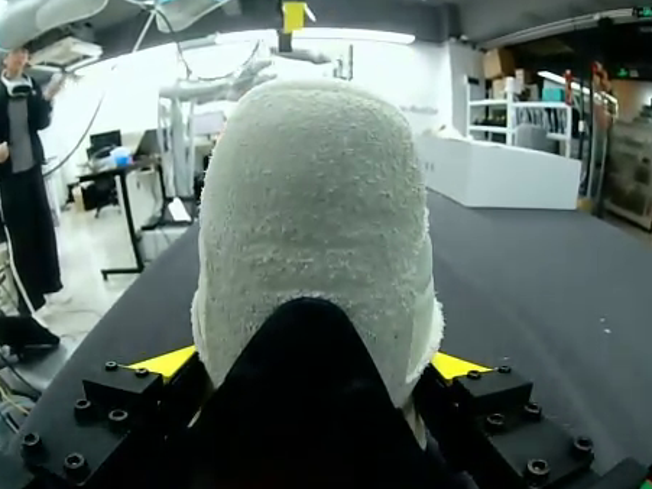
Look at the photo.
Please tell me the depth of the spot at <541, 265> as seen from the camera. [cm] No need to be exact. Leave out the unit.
24
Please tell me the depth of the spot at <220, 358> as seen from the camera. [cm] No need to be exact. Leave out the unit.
7
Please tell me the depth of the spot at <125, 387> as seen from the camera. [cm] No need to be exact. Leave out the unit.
6
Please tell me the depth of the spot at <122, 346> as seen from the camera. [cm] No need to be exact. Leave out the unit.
15
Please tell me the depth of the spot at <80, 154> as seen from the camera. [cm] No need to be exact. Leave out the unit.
378
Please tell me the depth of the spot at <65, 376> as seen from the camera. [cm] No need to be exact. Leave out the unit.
11
